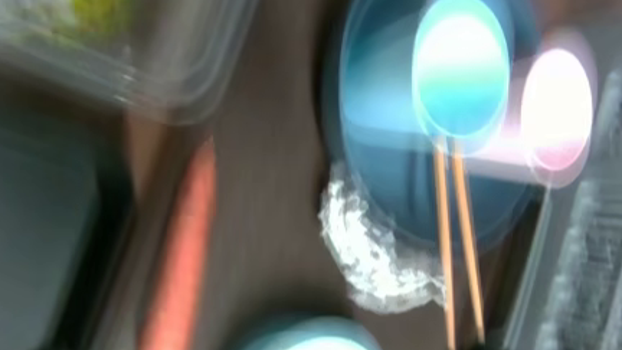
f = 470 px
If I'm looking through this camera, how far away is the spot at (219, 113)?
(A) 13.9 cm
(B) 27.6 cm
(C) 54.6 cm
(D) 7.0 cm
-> B
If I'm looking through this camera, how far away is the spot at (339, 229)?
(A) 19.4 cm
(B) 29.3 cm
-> B
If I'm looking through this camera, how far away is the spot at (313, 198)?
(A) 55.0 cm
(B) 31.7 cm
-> B
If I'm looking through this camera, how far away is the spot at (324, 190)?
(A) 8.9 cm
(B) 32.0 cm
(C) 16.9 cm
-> B
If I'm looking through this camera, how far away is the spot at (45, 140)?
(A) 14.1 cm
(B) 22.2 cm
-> B
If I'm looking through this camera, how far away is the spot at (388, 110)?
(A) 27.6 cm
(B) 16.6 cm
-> A
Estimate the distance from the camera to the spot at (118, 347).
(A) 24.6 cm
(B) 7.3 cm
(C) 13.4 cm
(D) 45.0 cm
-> A
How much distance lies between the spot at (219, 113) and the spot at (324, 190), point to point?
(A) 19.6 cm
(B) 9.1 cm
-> B
